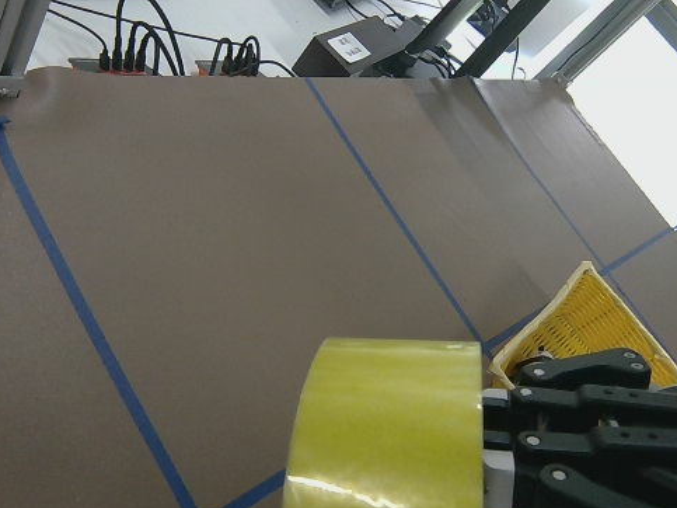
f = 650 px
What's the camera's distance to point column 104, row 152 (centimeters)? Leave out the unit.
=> 56.4
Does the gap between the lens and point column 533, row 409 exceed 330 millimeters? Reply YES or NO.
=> NO
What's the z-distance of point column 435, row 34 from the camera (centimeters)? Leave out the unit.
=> 100.6
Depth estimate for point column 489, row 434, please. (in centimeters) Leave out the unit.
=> 23.4
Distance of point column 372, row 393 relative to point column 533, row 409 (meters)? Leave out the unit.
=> 0.077
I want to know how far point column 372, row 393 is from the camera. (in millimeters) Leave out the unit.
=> 194
